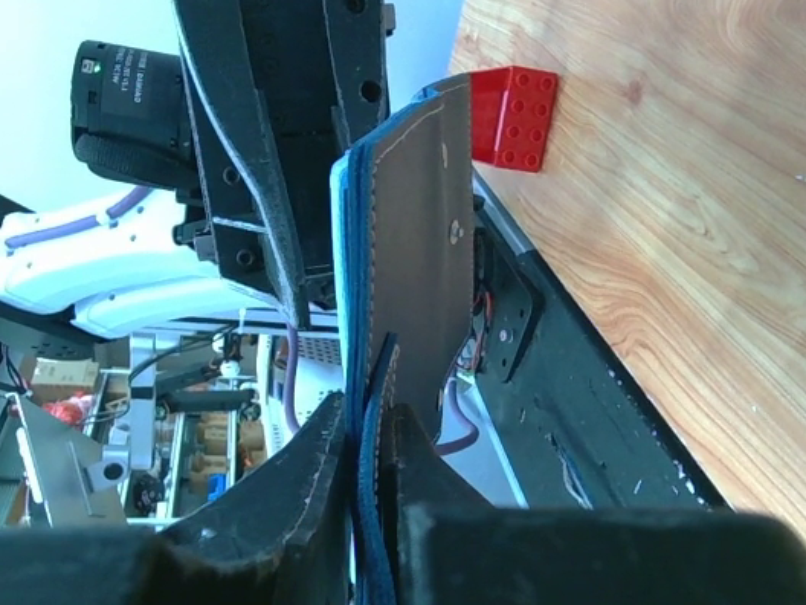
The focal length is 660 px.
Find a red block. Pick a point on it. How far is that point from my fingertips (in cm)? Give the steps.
Where the fingertips would meet: at (370, 409), depth: about 14.9 cm
Red block: at (513, 92), depth: about 42.1 cm
Ahead = object depth - fingertip depth = 42.1 - 14.9 = 27.2 cm
Right of the fingertips: about 8.2 cm
Down from the fingertips: about -17.0 cm
Distance = sqrt(ahead^2 + right^2 + down^2) = sqrt(27.2^2 + 8.2^2 + (-17.0)^2) = 33.1 cm
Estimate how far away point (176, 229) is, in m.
0.394
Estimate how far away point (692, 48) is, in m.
0.298
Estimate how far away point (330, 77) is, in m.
0.223
